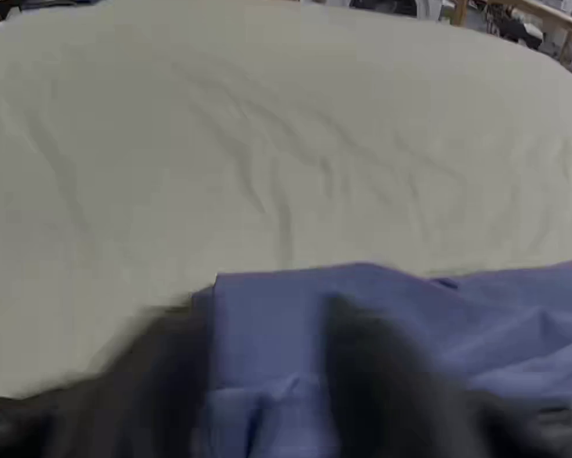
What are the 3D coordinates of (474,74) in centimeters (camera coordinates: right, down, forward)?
(43.6, -32.2, 61.4)

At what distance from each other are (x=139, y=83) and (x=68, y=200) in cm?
22.7

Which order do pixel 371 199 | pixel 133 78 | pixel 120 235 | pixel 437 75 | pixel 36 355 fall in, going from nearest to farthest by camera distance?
pixel 36 355 < pixel 120 235 < pixel 371 199 < pixel 133 78 < pixel 437 75

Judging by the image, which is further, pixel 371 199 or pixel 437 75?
pixel 437 75

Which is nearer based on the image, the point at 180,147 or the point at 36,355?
the point at 36,355

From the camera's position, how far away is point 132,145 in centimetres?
31.6

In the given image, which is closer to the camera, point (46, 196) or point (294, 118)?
point (46, 196)

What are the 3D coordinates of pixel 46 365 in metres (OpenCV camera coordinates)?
(-0.151, 0.100, 0.172)

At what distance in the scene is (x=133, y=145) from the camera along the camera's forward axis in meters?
0.316

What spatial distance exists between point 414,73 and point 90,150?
1.839ft

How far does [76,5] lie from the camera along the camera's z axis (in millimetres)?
643

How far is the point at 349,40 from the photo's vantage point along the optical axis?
63.2cm

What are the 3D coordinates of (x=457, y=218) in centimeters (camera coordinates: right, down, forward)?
(17.3, -0.3, 31.1)

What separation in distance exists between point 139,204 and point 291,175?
0.146 m

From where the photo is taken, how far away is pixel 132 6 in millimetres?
661

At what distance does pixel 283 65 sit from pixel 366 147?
235 millimetres

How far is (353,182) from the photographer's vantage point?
1.070 ft

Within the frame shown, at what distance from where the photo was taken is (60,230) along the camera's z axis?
0.780ft

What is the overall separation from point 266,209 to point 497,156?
0.341 metres

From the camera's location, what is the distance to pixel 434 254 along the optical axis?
0.278 meters

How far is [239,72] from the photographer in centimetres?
45.2

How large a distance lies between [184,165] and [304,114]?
171mm

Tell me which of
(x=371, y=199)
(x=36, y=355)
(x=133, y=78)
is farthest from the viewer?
(x=133, y=78)
